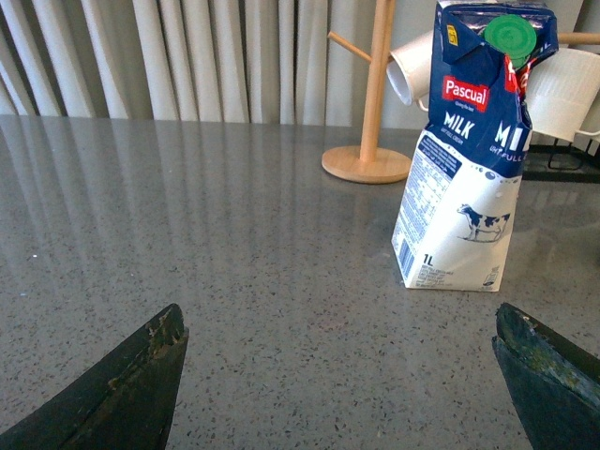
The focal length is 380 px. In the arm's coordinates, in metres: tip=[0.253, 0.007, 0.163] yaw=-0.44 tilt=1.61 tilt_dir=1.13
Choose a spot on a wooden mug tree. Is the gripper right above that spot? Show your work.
Wooden mug tree: pixel (370, 112)
Where the gripper would land: below the image
Error right in the image ≈ 0.085 m
Error up in the image ≈ 0.417 m
Image right, in the arm's axes = (cos(yaw), sin(yaw)) = (cos(-0.44), sin(-0.44)) = (0.905, -0.426)
Image up, in the arm's axes = (-sin(yaw), cos(yaw)) = (0.426, 0.905)
Move = error right × image right + error up × image up = 0.085 × (0.905, -0.426) + 0.417 × (0.426, 0.905) = (0.255, 0.341) m
Goal = tip + move = (0.253, 0.007) + (0.255, 0.341) = (0.508, 0.348) m
Length of the move = √(0.255² + 0.341²) = 0.426 m
Lined up (within 0.02 m)? 0.426 ≥ 0.02, so no
